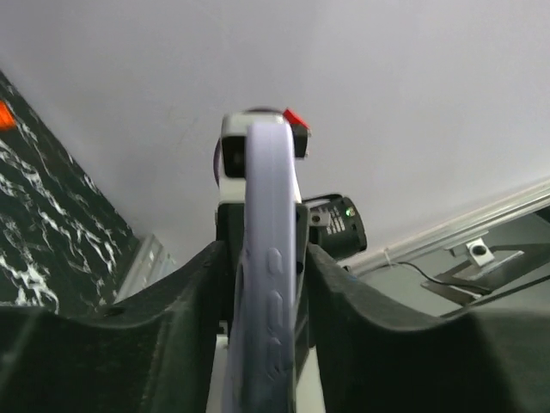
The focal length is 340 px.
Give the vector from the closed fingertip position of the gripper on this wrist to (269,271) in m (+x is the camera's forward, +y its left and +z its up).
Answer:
(-0.046, -0.002, -0.001)

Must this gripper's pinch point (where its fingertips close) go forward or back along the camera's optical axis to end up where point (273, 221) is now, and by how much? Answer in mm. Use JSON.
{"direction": "back", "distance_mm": 44}

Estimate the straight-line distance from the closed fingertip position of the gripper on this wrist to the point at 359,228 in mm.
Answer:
177

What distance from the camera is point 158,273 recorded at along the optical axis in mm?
704

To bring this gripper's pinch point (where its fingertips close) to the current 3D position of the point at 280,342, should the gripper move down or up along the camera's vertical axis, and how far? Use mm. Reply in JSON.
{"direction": "down", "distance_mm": 22}

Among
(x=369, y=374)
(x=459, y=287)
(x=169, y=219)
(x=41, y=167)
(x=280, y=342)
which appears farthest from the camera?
(x=169, y=219)

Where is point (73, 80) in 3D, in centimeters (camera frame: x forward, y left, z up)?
(55.9, 32.8, 21.6)

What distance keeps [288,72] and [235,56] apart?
0.302 feet

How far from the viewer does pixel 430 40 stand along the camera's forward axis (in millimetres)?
545

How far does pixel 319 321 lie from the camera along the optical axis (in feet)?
0.331

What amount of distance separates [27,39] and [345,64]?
1.686 ft

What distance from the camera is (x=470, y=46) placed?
1.816 feet

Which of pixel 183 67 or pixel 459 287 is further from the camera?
pixel 459 287

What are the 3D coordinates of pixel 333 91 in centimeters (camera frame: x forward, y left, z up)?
(58.6, -11.2, 20.5)

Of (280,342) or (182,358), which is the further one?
(280,342)

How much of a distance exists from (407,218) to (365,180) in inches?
5.89

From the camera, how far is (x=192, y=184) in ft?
2.205

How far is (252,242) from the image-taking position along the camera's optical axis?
10.5cm

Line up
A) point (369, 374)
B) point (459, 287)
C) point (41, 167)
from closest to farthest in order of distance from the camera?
point (369, 374), point (41, 167), point (459, 287)

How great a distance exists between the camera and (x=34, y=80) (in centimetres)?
55.5

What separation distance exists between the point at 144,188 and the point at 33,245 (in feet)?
0.822

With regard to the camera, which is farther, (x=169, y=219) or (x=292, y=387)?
(x=169, y=219)

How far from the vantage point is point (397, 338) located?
0.045 meters

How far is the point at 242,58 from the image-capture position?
55.0cm

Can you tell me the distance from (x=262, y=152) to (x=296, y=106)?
0.516 meters

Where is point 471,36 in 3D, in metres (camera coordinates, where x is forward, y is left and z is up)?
(0.546, -0.333, 0.283)

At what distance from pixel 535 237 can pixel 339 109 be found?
3.050 meters
